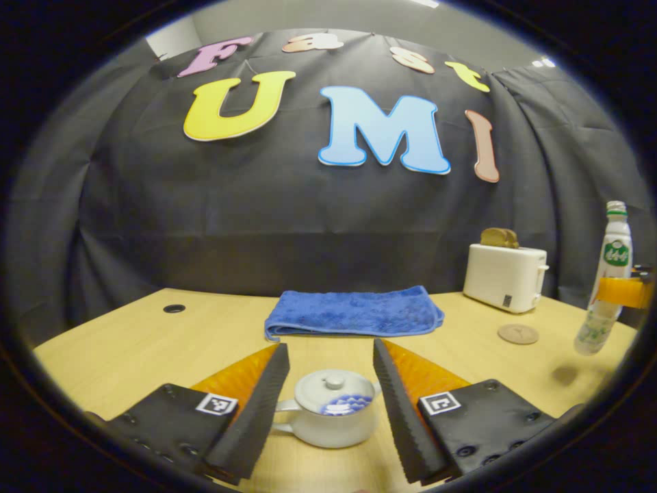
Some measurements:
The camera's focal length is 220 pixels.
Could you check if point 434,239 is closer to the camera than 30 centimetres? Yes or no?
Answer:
No
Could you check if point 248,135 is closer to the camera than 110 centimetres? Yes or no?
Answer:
Yes
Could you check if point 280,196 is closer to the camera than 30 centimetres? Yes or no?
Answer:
No
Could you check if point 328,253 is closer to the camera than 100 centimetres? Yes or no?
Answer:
Yes
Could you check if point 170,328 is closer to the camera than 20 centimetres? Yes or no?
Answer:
No
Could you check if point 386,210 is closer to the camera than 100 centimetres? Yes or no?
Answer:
Yes
